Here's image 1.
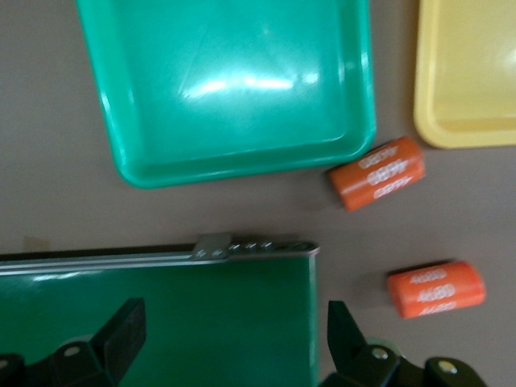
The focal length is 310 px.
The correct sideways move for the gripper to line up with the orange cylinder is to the right.
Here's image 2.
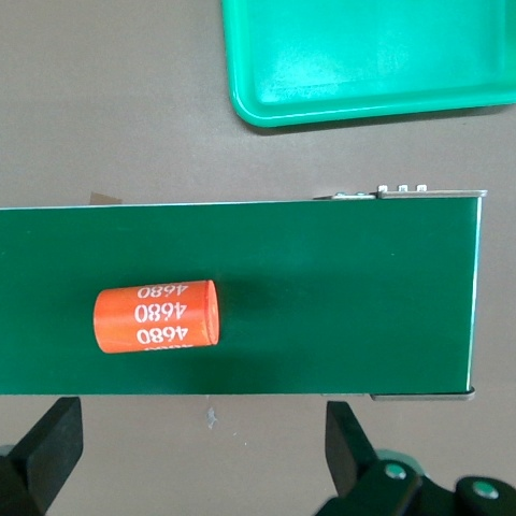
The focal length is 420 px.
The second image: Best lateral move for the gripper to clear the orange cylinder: right.
